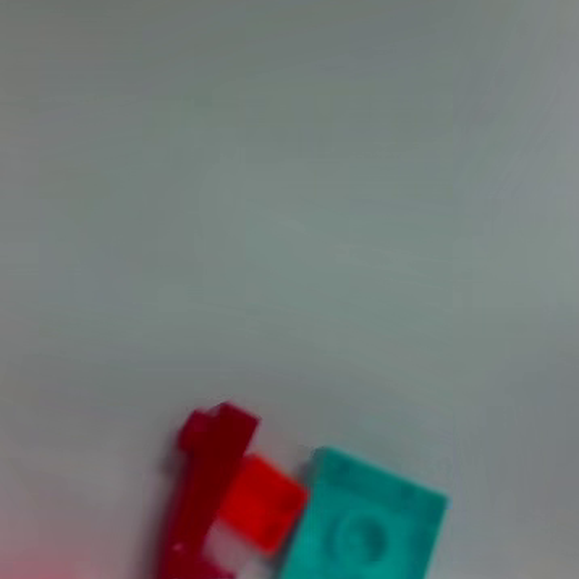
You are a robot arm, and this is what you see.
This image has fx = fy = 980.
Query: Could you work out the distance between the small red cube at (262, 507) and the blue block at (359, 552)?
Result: 1 in
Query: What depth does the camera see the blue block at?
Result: 9 in
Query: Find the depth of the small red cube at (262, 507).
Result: 9 in
